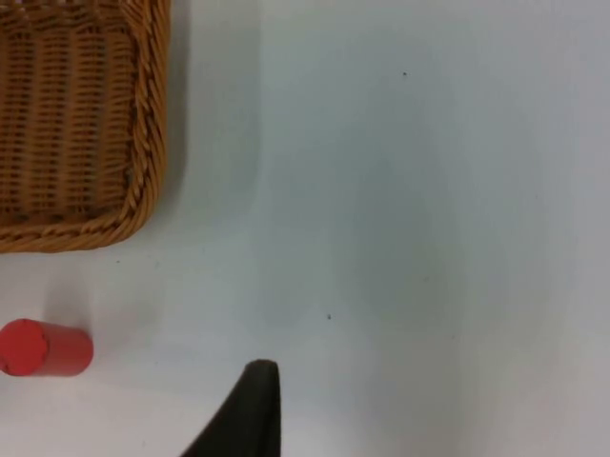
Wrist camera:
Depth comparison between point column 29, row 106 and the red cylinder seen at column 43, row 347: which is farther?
point column 29, row 106
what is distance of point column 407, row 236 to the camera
~36.6 centimeters
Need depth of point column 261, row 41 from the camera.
~40.6 centimeters
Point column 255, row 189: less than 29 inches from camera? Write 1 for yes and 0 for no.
1
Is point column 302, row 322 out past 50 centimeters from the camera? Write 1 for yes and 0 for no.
0
